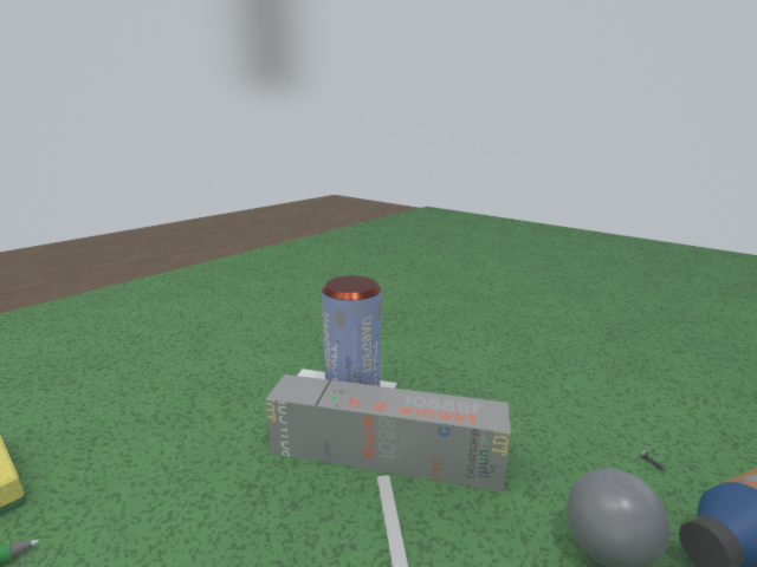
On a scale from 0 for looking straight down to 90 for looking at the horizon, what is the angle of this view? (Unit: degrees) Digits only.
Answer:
70
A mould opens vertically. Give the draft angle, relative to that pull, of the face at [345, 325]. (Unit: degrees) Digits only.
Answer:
0
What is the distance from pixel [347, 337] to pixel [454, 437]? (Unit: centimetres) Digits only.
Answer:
12.0
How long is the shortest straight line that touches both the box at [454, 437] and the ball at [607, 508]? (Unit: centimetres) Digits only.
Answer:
4.6
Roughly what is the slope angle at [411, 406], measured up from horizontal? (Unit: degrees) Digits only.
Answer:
0
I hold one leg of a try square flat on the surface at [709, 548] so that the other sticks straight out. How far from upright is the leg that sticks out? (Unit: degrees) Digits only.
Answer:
90
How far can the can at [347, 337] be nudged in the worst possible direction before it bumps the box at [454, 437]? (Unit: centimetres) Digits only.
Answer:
1.0
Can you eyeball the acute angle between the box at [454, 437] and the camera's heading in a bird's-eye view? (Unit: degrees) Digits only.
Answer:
78
